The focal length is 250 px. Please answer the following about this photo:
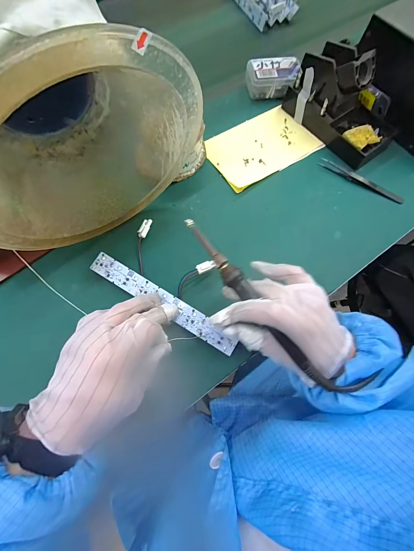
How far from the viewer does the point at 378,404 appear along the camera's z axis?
0.219 meters

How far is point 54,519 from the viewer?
170 mm

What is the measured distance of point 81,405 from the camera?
19.5cm

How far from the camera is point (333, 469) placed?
20.2cm

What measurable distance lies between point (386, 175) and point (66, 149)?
440mm

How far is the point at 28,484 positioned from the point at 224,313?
185mm

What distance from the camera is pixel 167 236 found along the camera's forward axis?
1.093 ft

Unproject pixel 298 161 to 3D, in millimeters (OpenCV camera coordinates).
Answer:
(139, -172, 379)

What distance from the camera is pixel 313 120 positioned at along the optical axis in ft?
1.276

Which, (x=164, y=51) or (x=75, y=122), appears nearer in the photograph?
(x=164, y=51)

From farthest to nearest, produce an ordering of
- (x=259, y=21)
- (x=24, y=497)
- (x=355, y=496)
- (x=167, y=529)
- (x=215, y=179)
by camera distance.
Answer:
(x=259, y=21) → (x=215, y=179) → (x=167, y=529) → (x=355, y=496) → (x=24, y=497)

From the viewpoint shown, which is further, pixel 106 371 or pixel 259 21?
pixel 259 21

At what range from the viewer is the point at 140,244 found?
1.044 ft

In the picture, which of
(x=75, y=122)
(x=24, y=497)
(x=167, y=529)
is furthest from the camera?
(x=75, y=122)

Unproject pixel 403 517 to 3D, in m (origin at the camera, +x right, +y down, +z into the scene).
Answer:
(0.128, 0.158, 0.163)

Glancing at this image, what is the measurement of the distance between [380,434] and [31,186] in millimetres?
386

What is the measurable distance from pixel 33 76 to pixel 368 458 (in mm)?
337

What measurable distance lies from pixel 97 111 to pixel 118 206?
0.101 m

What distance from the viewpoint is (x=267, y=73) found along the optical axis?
0.398 meters

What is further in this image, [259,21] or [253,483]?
[259,21]

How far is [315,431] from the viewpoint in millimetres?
232

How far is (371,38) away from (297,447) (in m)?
0.530

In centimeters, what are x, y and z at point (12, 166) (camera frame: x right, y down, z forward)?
(-18.3, -10.3, 23.6)
